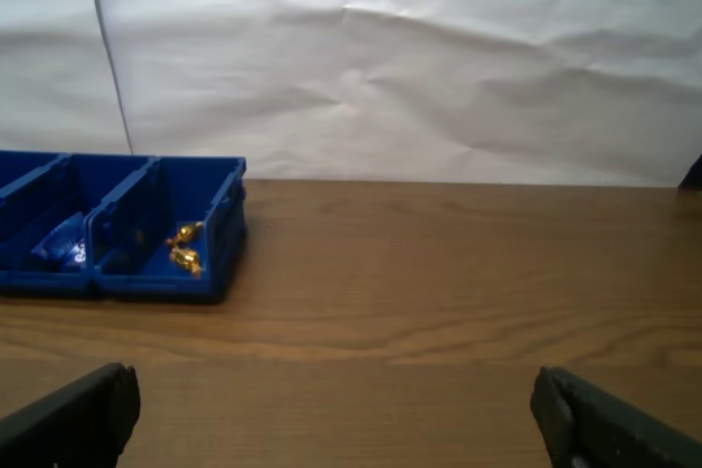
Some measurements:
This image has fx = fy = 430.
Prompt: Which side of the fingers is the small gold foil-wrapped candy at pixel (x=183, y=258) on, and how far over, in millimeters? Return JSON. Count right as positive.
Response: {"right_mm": -160}

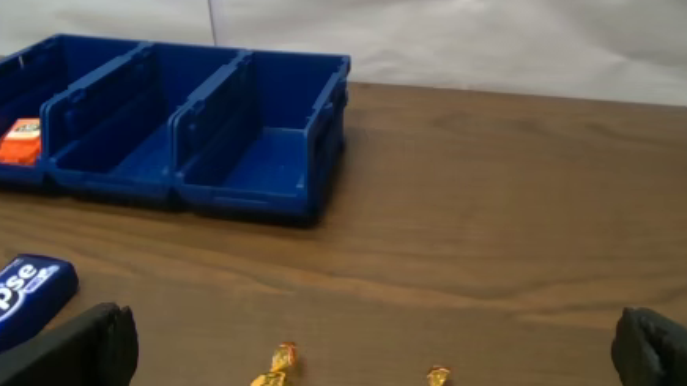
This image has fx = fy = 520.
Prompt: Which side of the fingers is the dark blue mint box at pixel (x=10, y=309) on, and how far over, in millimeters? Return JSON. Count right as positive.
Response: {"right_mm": -205}

